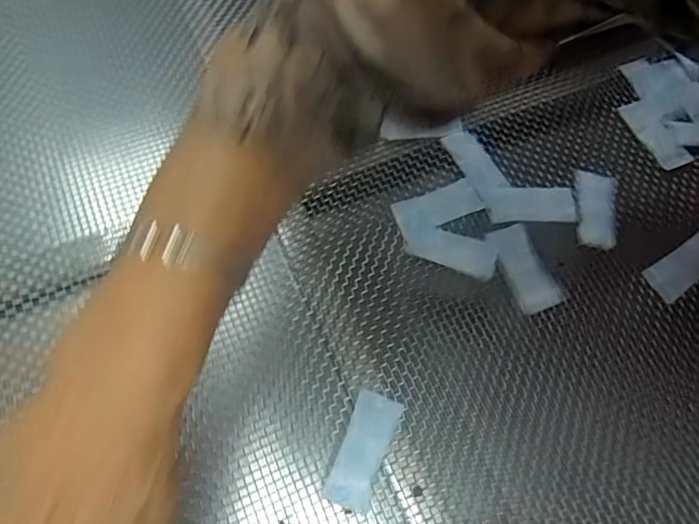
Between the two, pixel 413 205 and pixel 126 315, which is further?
pixel 413 205

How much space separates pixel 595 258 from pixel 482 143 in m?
0.13

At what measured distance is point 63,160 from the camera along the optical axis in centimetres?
67.8

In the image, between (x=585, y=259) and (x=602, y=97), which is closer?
(x=585, y=259)

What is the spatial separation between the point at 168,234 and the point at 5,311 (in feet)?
0.66

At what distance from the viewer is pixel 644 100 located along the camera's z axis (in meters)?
0.44

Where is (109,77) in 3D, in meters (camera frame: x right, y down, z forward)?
(-0.326, -0.251, 0.686)

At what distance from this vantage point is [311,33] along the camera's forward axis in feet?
0.75

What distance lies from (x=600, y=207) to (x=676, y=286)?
80mm

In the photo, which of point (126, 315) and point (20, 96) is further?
point (20, 96)

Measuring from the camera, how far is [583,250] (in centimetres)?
39.0

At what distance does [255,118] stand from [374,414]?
199 mm

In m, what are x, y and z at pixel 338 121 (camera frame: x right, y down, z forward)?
(-0.005, -0.068, 0.246)

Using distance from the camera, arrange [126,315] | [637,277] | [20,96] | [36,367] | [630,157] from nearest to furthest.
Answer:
[126,315]
[36,367]
[637,277]
[630,157]
[20,96]

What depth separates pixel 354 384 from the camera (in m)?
0.34

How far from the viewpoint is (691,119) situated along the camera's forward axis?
0.44m

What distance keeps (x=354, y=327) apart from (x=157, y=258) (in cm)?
17.1

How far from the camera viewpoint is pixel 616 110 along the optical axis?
0.44 metres

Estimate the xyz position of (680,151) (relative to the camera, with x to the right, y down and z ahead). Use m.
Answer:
(0.277, -0.093, 0.423)

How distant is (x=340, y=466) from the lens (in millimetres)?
306

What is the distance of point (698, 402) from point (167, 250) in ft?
1.20

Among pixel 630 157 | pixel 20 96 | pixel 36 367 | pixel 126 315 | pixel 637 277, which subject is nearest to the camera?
pixel 126 315

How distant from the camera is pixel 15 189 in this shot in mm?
646
